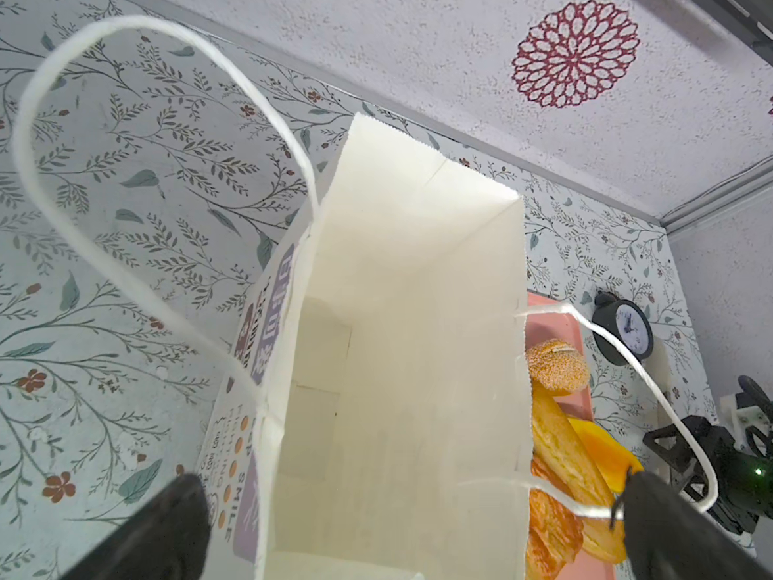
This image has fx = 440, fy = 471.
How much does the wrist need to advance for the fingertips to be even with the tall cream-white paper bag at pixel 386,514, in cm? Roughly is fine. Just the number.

12

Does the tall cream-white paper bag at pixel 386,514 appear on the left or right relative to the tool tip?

left

